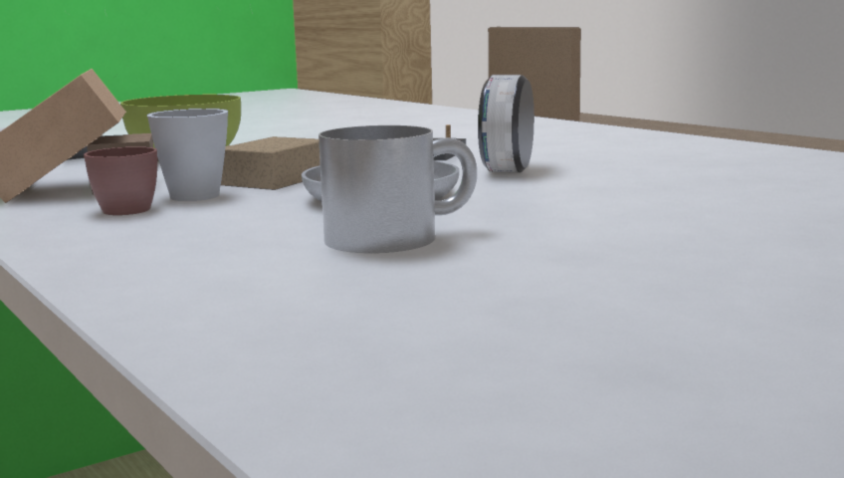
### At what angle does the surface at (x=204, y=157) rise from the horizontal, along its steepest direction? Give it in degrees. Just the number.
79

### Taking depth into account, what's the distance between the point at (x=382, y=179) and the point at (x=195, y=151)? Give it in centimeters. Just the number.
23.0

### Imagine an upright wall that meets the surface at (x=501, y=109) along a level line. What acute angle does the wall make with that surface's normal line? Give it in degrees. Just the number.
66

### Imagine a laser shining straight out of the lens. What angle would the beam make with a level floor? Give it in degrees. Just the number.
14

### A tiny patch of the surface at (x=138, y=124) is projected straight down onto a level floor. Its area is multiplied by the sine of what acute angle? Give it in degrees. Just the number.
9

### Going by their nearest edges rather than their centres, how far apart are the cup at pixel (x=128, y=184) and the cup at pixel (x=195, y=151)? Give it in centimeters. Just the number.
0.9

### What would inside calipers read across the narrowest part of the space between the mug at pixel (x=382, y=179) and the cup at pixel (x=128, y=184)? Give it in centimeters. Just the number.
16.6

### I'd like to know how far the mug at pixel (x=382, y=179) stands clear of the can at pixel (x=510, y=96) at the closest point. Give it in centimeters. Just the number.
17.8

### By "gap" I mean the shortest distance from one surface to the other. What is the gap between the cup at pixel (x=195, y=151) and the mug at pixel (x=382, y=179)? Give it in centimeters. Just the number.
15.9

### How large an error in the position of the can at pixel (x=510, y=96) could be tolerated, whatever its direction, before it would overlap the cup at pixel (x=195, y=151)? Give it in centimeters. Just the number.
20.8

